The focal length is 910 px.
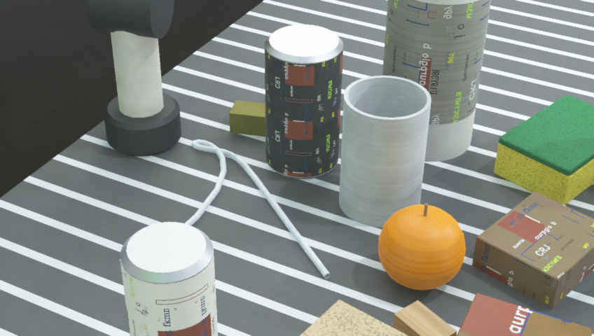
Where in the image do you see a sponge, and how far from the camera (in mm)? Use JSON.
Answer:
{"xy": [551, 150], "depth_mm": 779}

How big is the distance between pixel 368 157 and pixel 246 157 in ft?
0.512

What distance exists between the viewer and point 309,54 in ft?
2.430

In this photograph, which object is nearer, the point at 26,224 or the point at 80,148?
the point at 26,224

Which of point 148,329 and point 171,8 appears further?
point 171,8

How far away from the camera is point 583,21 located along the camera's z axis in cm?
107.9

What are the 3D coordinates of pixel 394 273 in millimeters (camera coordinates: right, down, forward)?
(72, 77, 668)

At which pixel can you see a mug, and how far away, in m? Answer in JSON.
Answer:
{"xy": [382, 147], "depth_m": 0.708}

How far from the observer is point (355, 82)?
0.739m

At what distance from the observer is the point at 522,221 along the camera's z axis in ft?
2.336

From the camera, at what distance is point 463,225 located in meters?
0.756

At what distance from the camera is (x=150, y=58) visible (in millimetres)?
796

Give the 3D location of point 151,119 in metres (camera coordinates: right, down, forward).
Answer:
(-0.131, -0.044, 0.821)

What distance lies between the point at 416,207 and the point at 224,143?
9.46 inches

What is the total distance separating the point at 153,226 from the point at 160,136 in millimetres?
299

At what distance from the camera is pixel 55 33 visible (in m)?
0.992

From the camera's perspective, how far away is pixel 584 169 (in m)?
0.774

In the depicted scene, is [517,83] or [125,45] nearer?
[125,45]

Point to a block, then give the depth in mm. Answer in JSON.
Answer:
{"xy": [248, 118], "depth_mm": 856}

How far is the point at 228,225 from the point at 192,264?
24.5 cm
